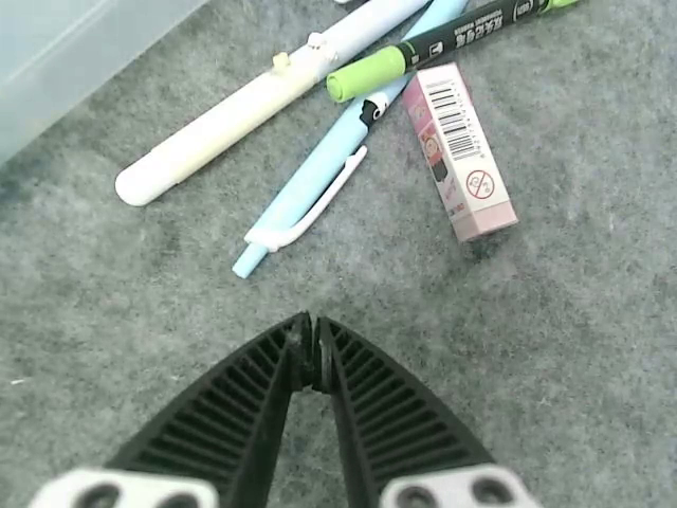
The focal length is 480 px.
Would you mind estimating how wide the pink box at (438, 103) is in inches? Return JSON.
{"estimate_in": 0.8}
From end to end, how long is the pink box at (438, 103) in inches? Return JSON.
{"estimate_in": 2.3}
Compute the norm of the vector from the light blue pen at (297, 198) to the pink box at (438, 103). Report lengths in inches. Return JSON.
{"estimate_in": 2.3}
